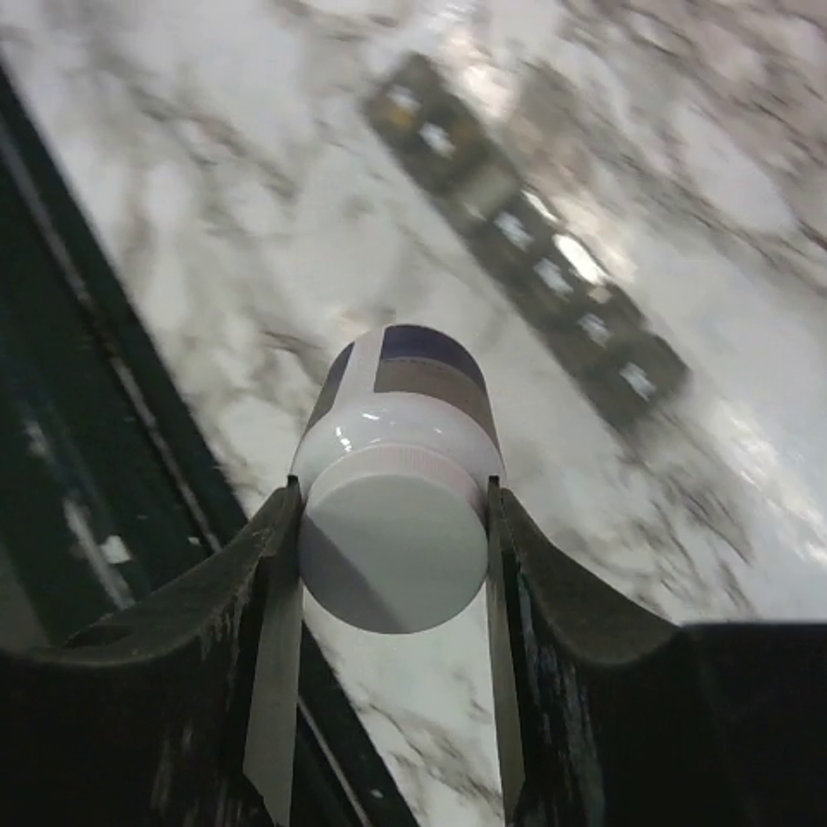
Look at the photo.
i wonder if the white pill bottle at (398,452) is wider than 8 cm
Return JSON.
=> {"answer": false}
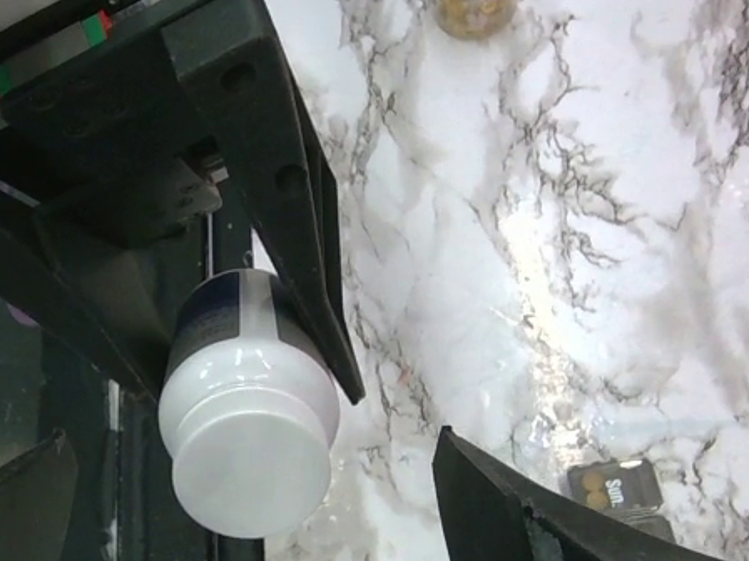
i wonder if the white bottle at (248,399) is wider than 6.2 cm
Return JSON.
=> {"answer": false}
